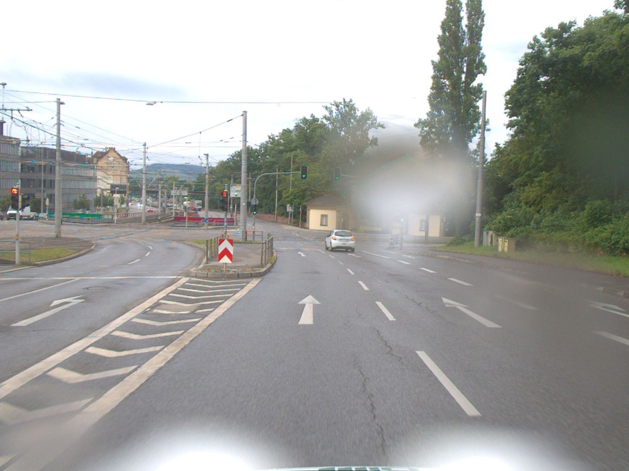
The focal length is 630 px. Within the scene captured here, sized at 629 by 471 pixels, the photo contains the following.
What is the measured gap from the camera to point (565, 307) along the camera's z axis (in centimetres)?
1349

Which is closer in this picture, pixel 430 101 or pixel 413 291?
pixel 413 291

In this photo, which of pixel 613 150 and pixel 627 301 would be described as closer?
pixel 627 301

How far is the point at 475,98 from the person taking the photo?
5560cm

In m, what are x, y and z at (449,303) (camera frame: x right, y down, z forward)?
(3.03, 1.45, 14.11)

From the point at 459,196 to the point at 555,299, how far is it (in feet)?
136

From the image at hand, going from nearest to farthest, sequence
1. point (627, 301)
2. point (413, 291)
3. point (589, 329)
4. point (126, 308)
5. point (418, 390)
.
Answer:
point (418, 390) → point (589, 329) → point (126, 308) → point (627, 301) → point (413, 291)

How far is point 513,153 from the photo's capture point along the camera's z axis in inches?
2233

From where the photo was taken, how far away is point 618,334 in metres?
9.86

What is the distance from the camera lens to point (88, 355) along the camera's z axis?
7.95m

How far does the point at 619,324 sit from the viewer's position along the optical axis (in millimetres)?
11219

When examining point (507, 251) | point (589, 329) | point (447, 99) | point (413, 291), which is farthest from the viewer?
point (447, 99)

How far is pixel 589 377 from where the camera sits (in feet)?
22.7

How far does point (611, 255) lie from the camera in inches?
977

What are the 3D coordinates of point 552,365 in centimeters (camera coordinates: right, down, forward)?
(283, 148, 747)

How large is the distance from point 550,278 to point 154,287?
13.1 meters

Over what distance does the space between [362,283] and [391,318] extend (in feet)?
25.1

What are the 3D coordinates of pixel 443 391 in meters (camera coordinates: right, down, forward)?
(1.28, 1.48, 6.30)

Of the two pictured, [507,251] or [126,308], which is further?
[507,251]

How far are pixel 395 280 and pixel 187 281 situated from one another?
6713 mm

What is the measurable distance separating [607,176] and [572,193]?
4.49 m

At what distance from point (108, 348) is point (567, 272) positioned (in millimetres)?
18710

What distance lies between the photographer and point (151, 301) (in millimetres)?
14208
